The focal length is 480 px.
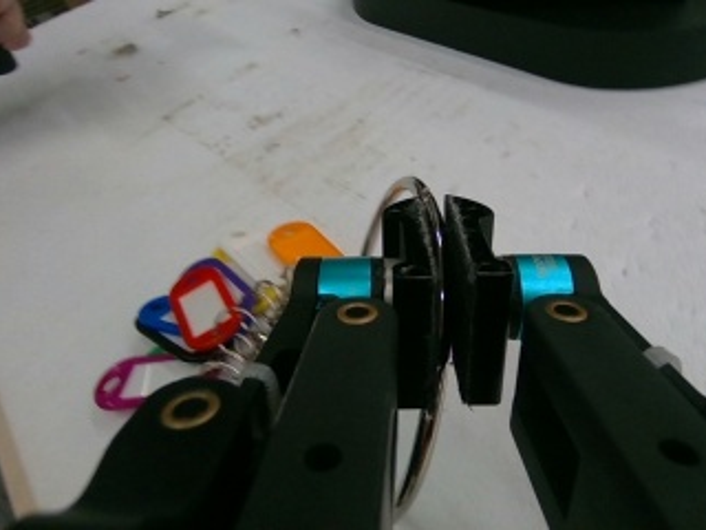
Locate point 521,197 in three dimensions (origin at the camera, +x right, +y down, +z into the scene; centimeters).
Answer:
(7.2, -2.9, 19.8)

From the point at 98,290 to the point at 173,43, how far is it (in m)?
0.262

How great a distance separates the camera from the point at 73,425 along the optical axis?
183 mm

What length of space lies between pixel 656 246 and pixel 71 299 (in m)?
0.248

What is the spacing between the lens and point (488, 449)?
138 mm

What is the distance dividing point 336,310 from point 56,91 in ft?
1.360

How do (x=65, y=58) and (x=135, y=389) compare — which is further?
(x=65, y=58)

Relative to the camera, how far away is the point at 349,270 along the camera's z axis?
9.5cm

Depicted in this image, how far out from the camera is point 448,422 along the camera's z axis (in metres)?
0.147

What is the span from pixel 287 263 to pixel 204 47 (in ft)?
0.864

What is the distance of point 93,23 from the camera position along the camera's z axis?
48.4 centimetres

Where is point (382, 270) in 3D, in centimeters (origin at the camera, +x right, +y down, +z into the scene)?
(0.6, 0.1, 9.4)

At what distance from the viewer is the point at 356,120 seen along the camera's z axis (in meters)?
0.266

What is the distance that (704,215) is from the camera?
16.9 centimetres

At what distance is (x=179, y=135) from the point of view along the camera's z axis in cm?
30.2

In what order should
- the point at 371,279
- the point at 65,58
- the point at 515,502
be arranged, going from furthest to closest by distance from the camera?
the point at 65,58 > the point at 515,502 > the point at 371,279

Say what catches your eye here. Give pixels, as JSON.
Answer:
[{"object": "large wire ring", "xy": [440, 239]}]

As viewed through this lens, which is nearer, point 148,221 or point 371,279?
point 371,279
